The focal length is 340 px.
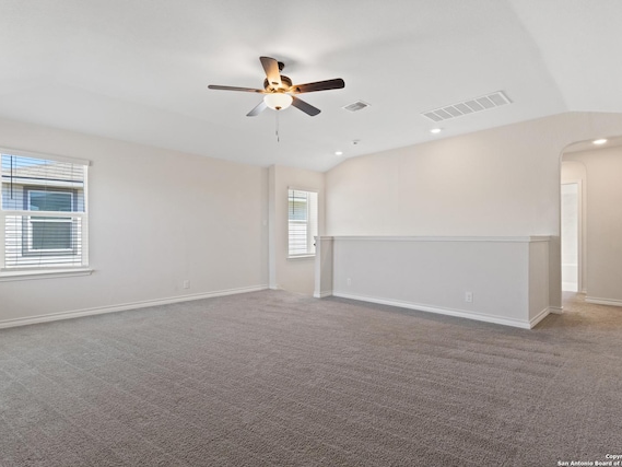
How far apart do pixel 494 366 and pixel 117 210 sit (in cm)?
510

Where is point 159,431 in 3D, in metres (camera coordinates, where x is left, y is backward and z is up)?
(0.88, -1.93, -1.14)

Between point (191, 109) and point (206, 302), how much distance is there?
9.92 feet

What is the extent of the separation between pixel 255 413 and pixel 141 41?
3080mm

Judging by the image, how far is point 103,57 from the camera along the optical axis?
3.10 metres

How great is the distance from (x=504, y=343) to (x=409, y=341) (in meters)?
0.96

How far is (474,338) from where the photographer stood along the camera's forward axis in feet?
12.2

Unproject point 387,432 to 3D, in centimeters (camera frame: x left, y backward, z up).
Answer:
(-44, -195, -114)

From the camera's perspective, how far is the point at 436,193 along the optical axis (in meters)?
5.95

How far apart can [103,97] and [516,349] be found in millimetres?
5293

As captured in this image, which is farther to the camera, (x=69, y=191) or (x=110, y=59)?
(x=69, y=191)

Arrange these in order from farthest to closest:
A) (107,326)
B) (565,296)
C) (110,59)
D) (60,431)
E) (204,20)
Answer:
(565,296) → (107,326) → (110,59) → (204,20) → (60,431)

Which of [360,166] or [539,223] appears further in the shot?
[360,166]

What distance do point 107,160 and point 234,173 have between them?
221 cm

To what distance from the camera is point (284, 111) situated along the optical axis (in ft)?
15.1

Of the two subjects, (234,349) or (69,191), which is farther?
(69,191)

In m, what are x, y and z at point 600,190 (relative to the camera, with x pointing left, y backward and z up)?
(-4.82, -5.76, 0.71)

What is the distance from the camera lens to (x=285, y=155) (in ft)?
21.5

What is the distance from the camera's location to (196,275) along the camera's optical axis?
589 cm

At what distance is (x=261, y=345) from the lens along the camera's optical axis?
3463 mm

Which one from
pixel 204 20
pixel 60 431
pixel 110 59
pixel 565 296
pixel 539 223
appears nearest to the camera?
pixel 60 431

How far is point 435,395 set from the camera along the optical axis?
2397 millimetres

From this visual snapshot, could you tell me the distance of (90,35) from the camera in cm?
277
